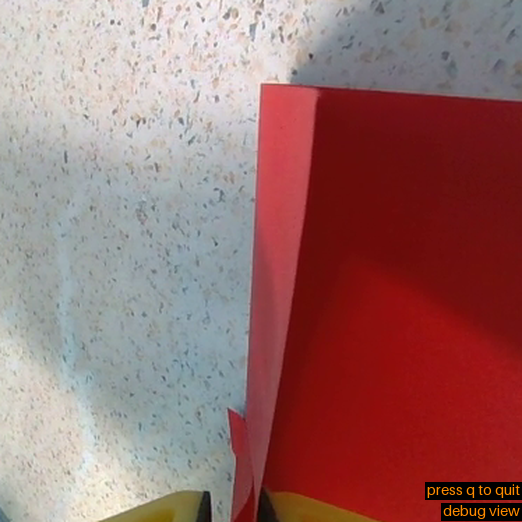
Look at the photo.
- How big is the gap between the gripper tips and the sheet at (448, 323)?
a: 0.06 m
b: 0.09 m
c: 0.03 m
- a
